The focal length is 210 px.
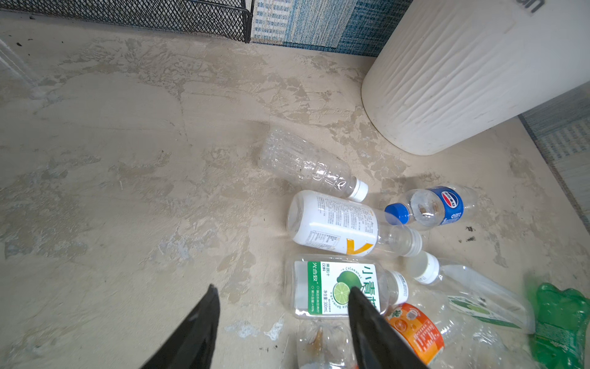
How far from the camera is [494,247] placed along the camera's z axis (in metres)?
0.374

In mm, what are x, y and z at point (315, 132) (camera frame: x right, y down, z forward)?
(52, -78, 365)

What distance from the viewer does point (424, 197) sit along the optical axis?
31.1 centimetres

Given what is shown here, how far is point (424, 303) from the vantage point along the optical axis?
0.305 metres

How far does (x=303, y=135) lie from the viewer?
0.355 meters

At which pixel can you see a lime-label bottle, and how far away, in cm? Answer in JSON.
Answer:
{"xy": [335, 287], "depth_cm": 24.5}

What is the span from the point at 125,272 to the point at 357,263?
0.273 meters

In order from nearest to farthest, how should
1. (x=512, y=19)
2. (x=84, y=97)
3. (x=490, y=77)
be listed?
(x=512, y=19) < (x=490, y=77) < (x=84, y=97)

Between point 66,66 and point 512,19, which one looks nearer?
point 512,19

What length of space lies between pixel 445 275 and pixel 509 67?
251 mm

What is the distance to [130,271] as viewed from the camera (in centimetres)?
23.4

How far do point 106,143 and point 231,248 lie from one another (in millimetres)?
212

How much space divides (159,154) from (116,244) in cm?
11.6

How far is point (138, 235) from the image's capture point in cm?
24.8

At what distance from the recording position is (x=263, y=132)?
1.117ft

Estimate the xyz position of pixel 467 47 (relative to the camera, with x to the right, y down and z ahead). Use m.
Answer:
(0.221, -0.149, 0.249)

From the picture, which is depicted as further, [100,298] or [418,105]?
[418,105]

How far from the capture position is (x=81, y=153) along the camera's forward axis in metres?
0.264
